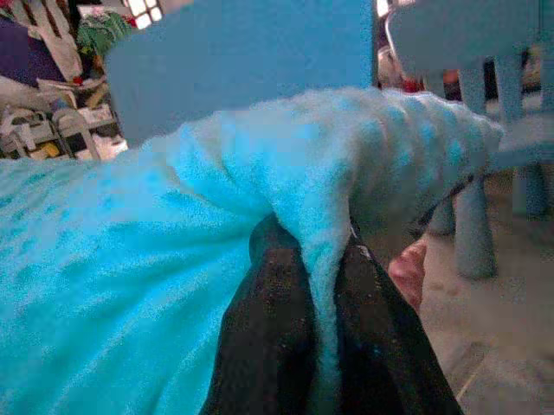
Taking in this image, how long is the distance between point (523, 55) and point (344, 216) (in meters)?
1.230

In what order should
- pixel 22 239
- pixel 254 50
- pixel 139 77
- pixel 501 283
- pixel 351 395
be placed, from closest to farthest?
pixel 351 395
pixel 22 239
pixel 254 50
pixel 139 77
pixel 501 283

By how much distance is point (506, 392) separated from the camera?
575mm

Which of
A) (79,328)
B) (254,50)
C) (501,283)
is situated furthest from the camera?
(501,283)

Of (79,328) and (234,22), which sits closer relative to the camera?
(79,328)

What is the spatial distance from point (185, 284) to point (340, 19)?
30.7 centimetres

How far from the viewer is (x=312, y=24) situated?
0.336 m

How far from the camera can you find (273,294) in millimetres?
63

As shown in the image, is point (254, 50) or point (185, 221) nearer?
point (185, 221)

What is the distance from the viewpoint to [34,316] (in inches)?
3.92

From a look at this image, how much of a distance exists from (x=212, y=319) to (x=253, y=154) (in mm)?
48

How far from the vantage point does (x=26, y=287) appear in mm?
106

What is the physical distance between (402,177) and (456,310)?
0.779 metres

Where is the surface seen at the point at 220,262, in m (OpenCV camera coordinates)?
(-0.018, 0.017, 0.105)

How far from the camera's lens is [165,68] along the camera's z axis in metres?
0.435

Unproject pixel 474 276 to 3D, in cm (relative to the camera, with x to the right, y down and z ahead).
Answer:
(47.1, 17.2, 85.3)

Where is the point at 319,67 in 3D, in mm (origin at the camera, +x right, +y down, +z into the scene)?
(39, -133, 342)

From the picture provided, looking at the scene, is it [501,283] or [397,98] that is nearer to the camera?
[397,98]

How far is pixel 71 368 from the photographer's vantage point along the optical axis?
96mm

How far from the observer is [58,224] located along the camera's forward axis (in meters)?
0.127

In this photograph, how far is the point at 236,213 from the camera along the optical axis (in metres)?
0.109

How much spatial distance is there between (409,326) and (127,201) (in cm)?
9.6

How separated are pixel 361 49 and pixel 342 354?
316mm
